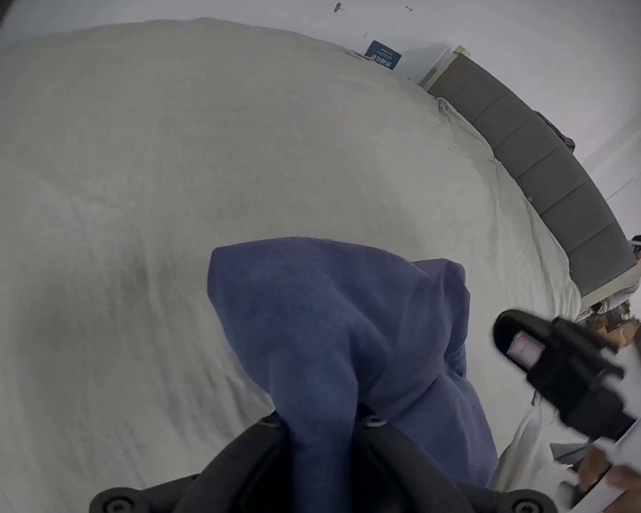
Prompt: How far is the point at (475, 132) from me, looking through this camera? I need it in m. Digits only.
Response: 0.840

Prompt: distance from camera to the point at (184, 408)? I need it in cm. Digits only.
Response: 11.4

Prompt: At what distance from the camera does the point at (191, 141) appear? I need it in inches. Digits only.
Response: 8.6

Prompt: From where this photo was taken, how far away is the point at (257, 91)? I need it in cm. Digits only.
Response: 32.3

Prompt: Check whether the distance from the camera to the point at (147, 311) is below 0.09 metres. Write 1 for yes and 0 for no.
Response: 0

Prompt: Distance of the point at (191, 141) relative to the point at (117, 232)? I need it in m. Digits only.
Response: 0.119

